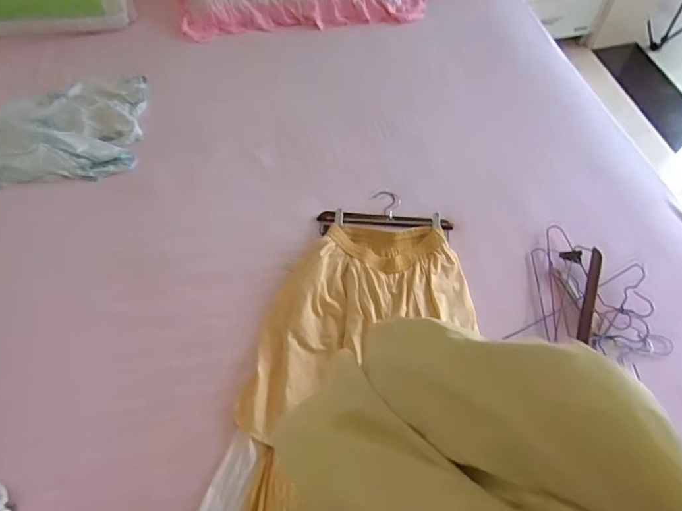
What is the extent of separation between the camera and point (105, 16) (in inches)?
57.32

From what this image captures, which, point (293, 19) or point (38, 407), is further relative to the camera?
point (293, 19)

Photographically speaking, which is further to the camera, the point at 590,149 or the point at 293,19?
the point at 293,19

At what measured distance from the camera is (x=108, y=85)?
137.9 centimetres

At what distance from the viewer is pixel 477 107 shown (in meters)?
1.237

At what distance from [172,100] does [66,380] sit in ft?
3.208

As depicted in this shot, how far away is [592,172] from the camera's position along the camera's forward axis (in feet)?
3.625

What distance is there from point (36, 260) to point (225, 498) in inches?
24.85

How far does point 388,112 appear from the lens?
1.277 metres

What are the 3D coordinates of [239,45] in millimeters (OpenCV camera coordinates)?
(-319, -668, 1541)

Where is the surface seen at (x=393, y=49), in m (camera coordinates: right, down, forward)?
(0.167, -0.644, 1.486)

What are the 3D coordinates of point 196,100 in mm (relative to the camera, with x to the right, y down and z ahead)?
(-464, -501, 1577)

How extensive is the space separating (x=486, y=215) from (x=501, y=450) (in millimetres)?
892

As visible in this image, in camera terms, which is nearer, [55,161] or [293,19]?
[55,161]

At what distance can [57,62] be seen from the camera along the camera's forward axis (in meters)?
1.458

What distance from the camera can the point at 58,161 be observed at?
1230 mm

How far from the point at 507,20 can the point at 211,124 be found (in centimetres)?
102.5

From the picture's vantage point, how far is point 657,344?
0.935 metres

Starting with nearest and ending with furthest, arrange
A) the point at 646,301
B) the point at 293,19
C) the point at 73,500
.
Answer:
1. the point at 73,500
2. the point at 646,301
3. the point at 293,19

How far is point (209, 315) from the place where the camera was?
97.8 centimetres

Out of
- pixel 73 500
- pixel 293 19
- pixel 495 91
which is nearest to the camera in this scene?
pixel 73 500

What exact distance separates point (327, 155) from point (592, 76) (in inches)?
54.52

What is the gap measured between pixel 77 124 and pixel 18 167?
17.7cm
